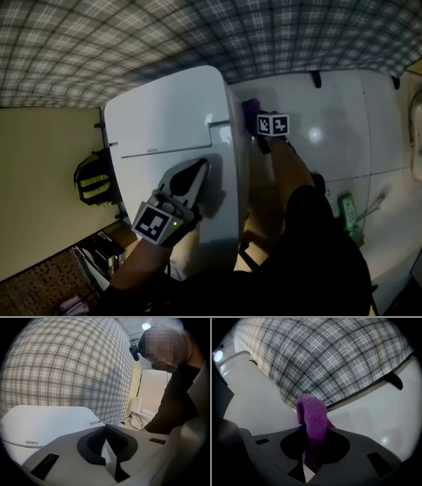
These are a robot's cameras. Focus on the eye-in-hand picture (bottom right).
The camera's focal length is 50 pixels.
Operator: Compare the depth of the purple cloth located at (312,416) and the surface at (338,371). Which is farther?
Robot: the surface at (338,371)
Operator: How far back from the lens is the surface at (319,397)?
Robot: 27.2 centimetres
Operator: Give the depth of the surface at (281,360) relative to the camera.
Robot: 15.7 centimetres
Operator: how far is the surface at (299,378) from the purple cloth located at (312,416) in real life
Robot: 20.6 centimetres
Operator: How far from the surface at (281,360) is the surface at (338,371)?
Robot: 25.4 centimetres
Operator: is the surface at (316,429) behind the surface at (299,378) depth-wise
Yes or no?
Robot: no
